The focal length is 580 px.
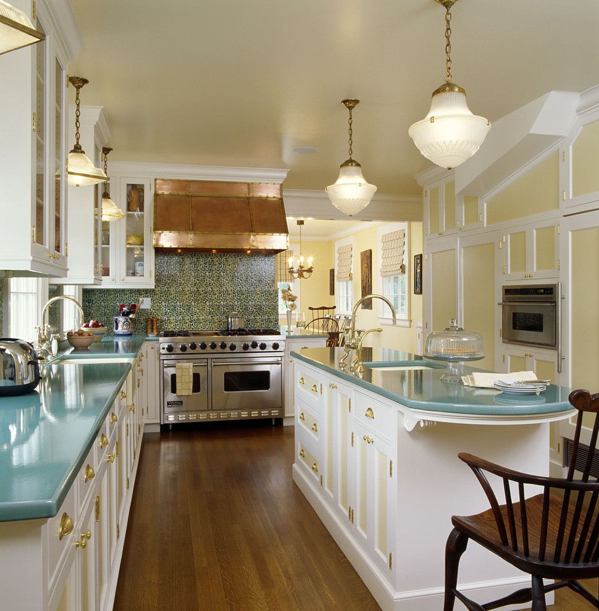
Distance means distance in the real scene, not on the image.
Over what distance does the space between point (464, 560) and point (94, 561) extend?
58.2 inches

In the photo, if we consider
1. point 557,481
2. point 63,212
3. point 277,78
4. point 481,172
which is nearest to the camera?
point 557,481

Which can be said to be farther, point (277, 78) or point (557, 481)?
point (277, 78)

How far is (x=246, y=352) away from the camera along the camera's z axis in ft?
19.3

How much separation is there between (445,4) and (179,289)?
4.32 m

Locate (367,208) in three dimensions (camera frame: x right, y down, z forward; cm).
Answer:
(87, -124, 739)

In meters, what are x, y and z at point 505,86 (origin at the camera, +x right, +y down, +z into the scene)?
(1.36, -1.45, 3.81)

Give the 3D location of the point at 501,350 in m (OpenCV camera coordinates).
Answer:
(1.73, 0.38, 4.93)

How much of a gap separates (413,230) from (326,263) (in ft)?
14.4

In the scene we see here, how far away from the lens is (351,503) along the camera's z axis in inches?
114

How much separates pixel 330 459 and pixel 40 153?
86.3 inches

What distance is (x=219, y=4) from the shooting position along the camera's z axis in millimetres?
2758

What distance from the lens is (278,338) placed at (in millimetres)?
5961

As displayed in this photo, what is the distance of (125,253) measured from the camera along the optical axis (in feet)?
19.3

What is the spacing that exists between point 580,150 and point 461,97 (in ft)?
6.01

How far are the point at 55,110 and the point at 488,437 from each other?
8.19 feet

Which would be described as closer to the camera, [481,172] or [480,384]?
[480,384]

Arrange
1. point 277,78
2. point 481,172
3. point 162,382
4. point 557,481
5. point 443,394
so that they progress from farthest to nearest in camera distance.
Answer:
point 162,382, point 481,172, point 277,78, point 443,394, point 557,481

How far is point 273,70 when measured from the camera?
3.54 metres

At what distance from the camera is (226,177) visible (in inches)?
241

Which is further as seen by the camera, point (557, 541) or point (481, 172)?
point (481, 172)

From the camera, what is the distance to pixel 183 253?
6316 mm

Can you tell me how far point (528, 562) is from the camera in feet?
5.16
